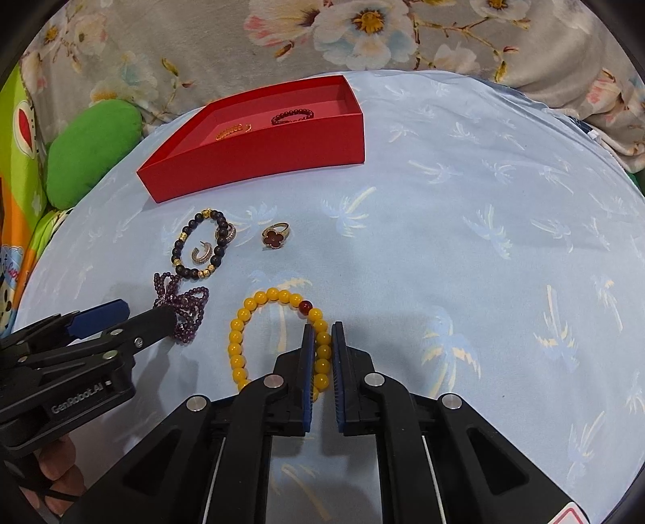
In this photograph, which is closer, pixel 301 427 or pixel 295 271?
pixel 301 427

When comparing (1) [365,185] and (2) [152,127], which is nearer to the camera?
(1) [365,185]

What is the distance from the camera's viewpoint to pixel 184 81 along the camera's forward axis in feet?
1.361

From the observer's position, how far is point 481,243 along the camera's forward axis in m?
0.144

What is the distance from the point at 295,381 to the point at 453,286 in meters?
0.103

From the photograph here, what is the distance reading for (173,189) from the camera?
0.731ft

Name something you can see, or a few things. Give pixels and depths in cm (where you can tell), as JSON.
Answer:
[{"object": "red box", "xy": [258, 161], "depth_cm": 20.7}, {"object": "green cushion", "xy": [88, 148]}, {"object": "yellow bead bracelet", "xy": [250, 327]}]

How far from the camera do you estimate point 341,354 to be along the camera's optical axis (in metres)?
0.094

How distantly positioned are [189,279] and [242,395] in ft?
0.409

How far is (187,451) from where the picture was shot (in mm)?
45

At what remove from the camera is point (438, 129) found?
253 millimetres

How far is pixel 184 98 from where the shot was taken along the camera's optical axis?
1.516 feet

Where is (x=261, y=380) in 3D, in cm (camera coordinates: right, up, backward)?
(-2.1, -3.7, -7.7)

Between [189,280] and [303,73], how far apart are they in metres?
0.549

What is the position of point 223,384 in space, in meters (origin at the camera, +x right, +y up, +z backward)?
(-0.054, -0.061, -0.117)

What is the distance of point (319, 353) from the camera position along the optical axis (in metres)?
0.119

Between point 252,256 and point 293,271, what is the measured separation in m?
0.034

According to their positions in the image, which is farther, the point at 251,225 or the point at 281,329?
the point at 251,225
